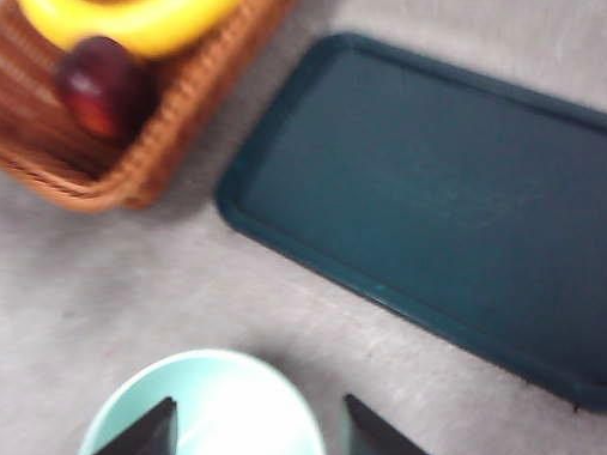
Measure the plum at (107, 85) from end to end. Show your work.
Actual size: about 5.7 cm
Opposite edges: (79, 124), (131, 54)
Size in the image = sqrt((131 - 79)^2 + (124 - 54)^2) = 87 px
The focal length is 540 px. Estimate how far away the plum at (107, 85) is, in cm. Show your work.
Depth = focal length * actual size / size in the image = 540 * 5.7 / 87 = 35.4 cm
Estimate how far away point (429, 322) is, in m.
0.29
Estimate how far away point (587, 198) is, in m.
0.30
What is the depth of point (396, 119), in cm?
34.7
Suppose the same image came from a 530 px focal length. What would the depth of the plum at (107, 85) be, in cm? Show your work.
Depth = focal length * actual size / size in the image = 530 * 5.7 / 87 = 34.7 cm
